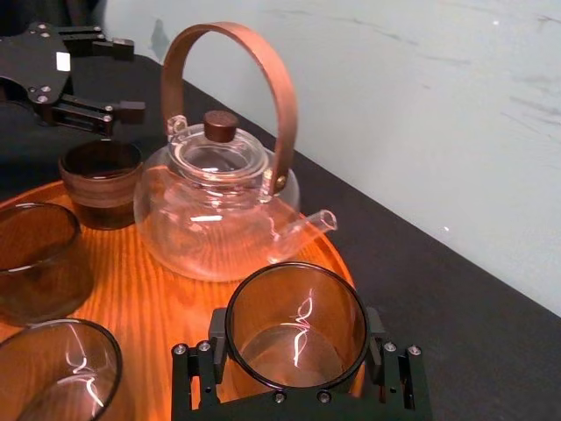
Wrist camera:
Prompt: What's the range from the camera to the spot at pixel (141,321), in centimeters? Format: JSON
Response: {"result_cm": 25.7}

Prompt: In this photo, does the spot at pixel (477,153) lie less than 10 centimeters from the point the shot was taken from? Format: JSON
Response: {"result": false}

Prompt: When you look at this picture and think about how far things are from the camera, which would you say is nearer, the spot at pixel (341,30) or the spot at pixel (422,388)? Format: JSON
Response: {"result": "spot at pixel (422,388)"}

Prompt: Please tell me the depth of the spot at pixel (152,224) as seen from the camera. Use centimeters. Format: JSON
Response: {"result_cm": 27.7}

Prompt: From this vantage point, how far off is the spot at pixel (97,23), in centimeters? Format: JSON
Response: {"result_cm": 86.7}

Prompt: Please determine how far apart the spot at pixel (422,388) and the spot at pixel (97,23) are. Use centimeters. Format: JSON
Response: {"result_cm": 105.7}

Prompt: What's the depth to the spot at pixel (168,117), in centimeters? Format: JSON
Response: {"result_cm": 30.0}

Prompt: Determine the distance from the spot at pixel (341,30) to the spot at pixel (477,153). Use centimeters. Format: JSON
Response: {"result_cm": 20.7}

